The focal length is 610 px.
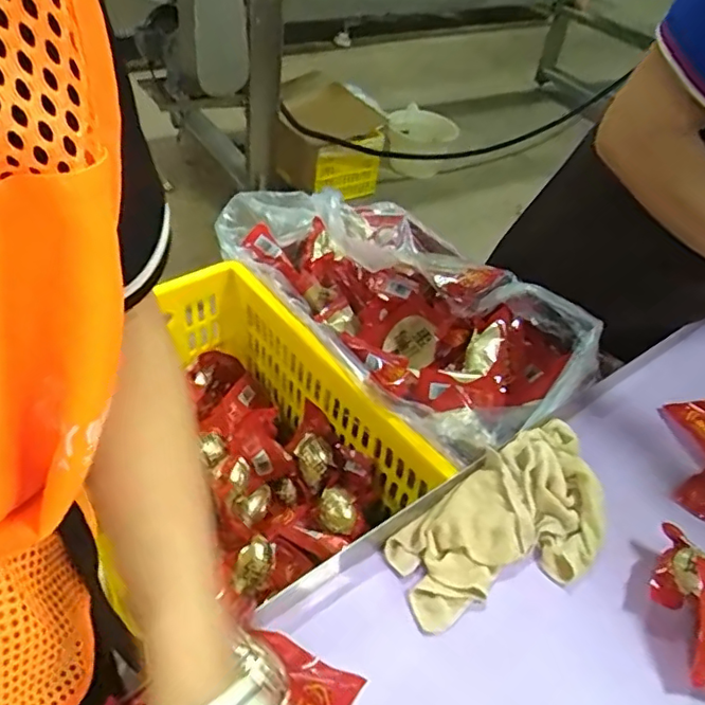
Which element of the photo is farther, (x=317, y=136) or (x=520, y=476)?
(x=317, y=136)

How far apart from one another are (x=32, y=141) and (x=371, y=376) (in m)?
0.534

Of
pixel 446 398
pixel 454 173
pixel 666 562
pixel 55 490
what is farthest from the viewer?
pixel 454 173

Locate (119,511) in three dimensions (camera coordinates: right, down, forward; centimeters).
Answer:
(-11.7, 8.0, 30.5)

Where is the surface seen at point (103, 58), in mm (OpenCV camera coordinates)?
(-78, -92, 191)

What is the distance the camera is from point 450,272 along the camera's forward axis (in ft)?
2.606

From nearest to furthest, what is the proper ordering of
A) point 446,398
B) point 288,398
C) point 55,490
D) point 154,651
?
point 55,490 < point 154,651 < point 446,398 < point 288,398

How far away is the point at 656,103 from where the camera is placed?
0.524 metres

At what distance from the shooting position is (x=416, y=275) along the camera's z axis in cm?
81.5

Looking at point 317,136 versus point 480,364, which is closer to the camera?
point 480,364

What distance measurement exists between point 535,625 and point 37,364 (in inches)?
17.26

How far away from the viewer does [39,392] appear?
249 mm

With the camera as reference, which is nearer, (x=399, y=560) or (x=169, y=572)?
(x=169, y=572)

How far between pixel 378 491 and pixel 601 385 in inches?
11.11

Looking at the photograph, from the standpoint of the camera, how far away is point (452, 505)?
538 mm

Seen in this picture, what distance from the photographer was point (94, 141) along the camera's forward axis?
7.18 inches

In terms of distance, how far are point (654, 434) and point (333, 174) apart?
1.628 m

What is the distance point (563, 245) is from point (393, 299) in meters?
0.232

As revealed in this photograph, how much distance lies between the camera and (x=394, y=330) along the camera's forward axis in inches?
31.01

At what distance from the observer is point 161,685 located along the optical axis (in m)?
0.283

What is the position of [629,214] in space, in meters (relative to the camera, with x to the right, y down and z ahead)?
(0.291, -0.145, 0.639)

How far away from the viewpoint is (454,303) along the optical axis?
0.772 meters

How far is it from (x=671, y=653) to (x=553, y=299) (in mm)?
373
